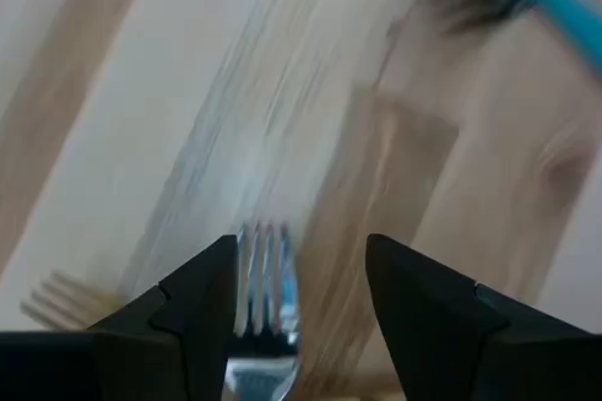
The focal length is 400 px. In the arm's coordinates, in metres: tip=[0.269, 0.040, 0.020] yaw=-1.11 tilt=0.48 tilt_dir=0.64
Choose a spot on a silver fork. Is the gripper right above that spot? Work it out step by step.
Silver fork: at (265, 316)
Spot straight below the gripper: (304, 249)
Gap right in the image: about -0.013 m
Gap up in the image: about -0.022 m
Image right, in the arm's axes = (cos(yaw), sin(yaw)) = (cos(-1.11), sin(-1.11)) = (0.445, -0.896)
Image up, in the arm's axes = (-sin(yaw), cos(yaw)) = (0.896, 0.445)
Move = gap right * image right + gap up * image up = -0.013 * (0.445, -0.896) + (-0.022) * (0.896, 0.445) = (-0.025, 0.002) m
Target = tip + move = (0.269, 0.040) + (-0.025, 0.002) = (0.244, 0.042) m
Length of the move = sqrt((-0.025)^2 + 0.002^2) = 0.025 m
Lined up (within 0.02 m)? 0.025 >= 0.02, so no
